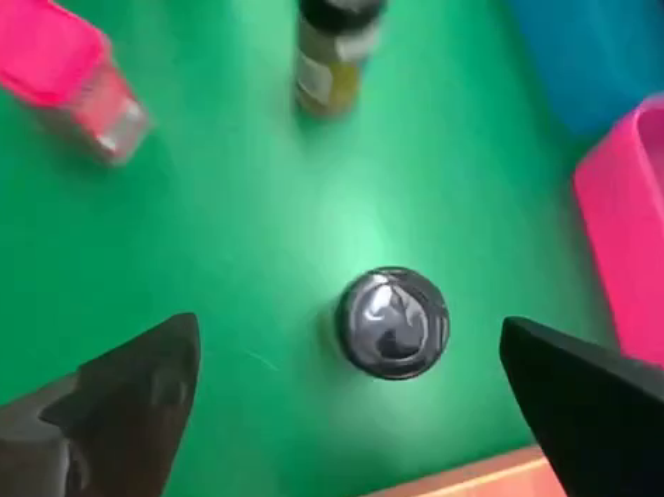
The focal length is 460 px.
What's the actual width across the dark-lidded jar at (392, 323)? -> ~43mm
From the camera, how far is the pink tin at (47, 63)? -> ~213mm
Report the depth value at the dark-lidded jar at (392, 323). -> ~172mm
